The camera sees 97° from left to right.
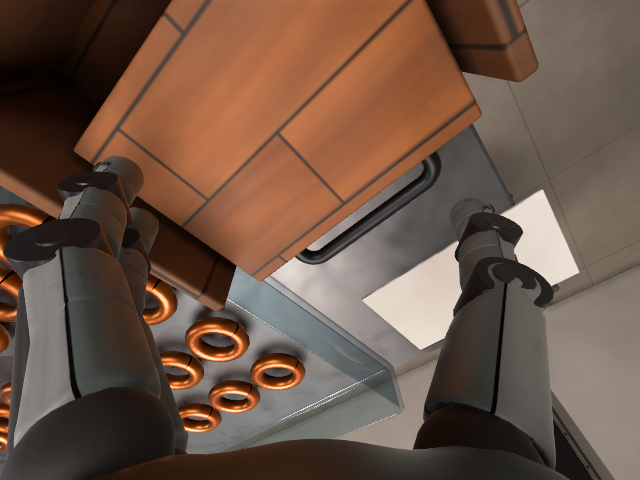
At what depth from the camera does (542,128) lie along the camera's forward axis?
974 millimetres

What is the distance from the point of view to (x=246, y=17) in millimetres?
108

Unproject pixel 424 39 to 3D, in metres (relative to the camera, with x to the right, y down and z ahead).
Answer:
(0.042, -0.081, 0.115)

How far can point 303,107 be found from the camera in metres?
0.13

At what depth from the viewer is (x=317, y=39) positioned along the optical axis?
0.11 m

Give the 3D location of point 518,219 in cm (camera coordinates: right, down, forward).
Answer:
(16.7, -1.7, 23.9)

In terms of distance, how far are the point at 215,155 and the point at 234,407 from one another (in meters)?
0.36

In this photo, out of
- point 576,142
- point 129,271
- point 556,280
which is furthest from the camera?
point 576,142

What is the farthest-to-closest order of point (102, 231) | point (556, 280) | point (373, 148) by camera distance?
1. point (556, 280)
2. point (373, 148)
3. point (102, 231)

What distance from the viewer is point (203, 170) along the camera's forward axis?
141mm

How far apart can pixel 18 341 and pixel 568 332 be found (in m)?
1.88

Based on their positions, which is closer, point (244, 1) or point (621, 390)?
point (244, 1)

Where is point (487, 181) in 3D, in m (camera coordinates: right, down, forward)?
(0.130, -0.046, 0.221)

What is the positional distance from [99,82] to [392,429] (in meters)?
1.99

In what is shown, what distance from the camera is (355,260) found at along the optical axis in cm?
26.1

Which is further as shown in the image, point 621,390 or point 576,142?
point 621,390

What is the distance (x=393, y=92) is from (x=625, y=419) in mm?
1687

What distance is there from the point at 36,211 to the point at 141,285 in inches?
7.24

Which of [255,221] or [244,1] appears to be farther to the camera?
[255,221]

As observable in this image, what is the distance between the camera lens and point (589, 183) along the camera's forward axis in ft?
3.62

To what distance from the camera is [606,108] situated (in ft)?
3.10

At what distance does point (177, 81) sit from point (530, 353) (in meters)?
0.15

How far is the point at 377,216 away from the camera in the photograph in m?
0.18
